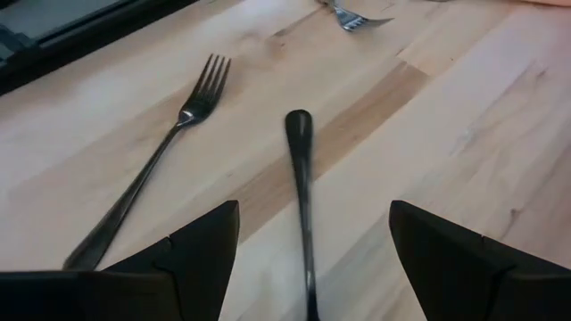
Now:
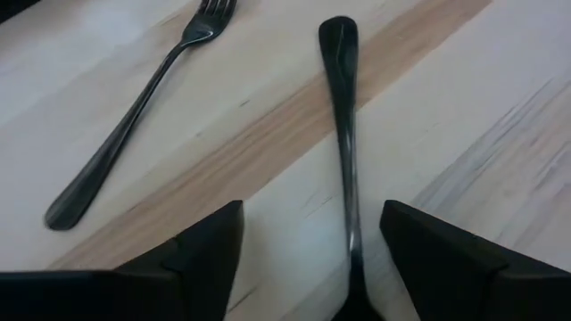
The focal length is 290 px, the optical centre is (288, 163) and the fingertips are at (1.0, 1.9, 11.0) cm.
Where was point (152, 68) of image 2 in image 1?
[153, 143]
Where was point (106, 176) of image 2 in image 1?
[116, 233]
